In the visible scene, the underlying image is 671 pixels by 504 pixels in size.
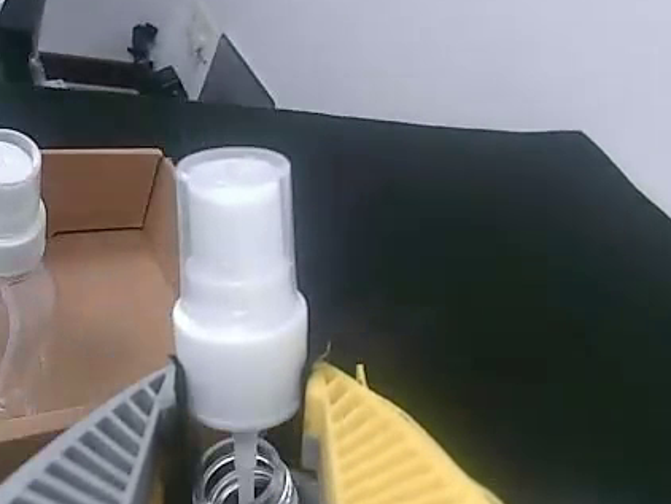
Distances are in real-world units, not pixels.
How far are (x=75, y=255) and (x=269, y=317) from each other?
0.267m

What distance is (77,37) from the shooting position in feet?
5.724

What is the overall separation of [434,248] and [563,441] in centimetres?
15.7

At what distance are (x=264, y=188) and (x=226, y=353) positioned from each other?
0.093 feet

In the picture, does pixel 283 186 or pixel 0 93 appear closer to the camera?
pixel 283 186

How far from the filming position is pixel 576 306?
0.532 metres

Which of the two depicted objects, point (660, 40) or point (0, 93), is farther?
point (660, 40)

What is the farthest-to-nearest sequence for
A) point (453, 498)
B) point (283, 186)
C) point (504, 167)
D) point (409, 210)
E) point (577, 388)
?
point (504, 167), point (409, 210), point (577, 388), point (283, 186), point (453, 498)

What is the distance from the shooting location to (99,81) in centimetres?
179.2

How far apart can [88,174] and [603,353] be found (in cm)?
35.1

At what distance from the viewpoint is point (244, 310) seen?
11.8 cm

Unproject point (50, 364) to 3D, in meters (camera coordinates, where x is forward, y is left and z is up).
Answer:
(0.308, 0.125, -0.050)

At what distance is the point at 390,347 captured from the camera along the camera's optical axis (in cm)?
41.6

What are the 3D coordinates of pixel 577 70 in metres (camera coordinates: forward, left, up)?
(0.813, -0.263, 0.198)

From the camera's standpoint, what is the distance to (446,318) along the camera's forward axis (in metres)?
0.458

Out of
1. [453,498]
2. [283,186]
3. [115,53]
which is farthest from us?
[115,53]

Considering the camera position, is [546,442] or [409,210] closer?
[546,442]

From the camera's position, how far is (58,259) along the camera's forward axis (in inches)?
13.86

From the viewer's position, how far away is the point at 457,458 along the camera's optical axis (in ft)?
1.214

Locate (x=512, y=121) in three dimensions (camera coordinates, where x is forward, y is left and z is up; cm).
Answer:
(89.2, -21.3, 15.8)

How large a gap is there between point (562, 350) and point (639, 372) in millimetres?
59

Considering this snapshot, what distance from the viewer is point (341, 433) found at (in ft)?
0.366

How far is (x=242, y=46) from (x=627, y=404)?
3.612ft
